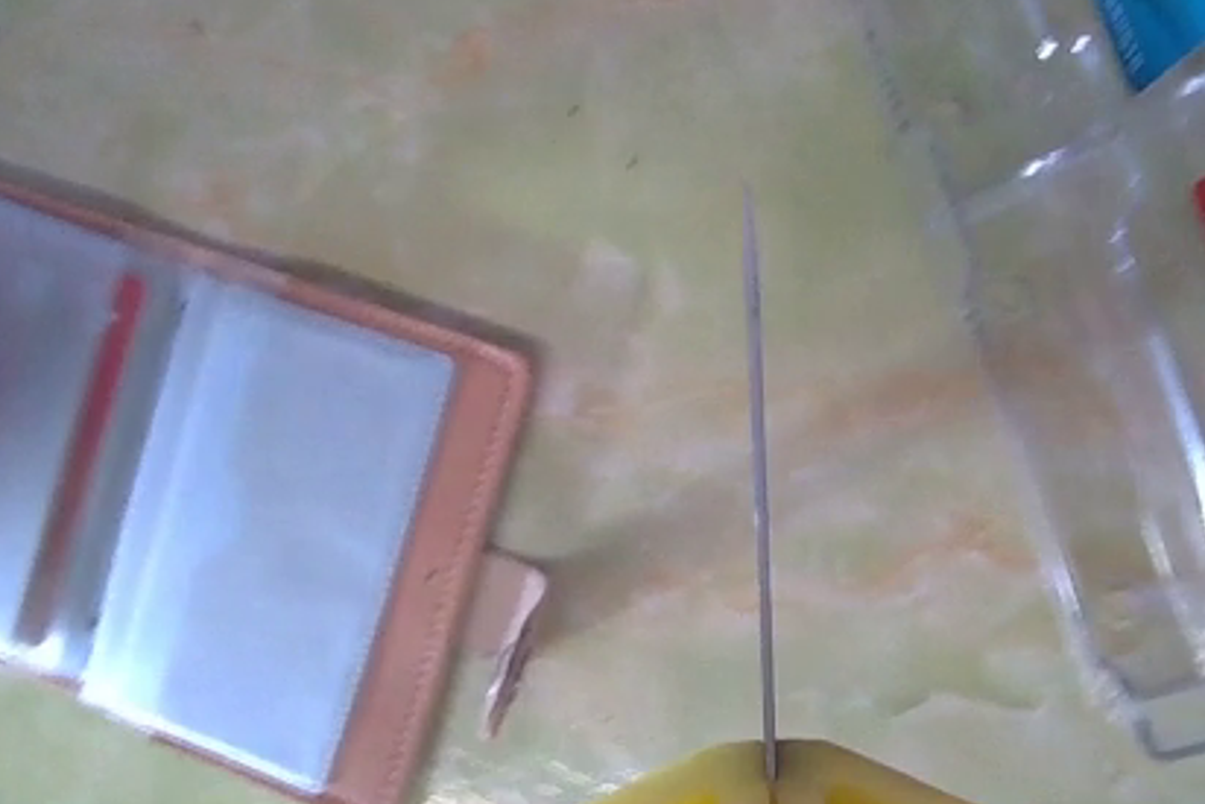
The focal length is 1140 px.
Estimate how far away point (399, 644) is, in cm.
23.7
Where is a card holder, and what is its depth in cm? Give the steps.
Location: (188, 475)
Edges: (81, 696), (231, 253)
Size in the image = √((231 − 81)² + (696 − 253)²) = 468 px
Actual size ≈ 10.5 cm
Depth = focal length × actual size ÷ size in the image = 1140 × 10.5 ÷ 468 = 25.6 cm
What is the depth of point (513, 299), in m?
0.238
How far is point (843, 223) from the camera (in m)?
0.226
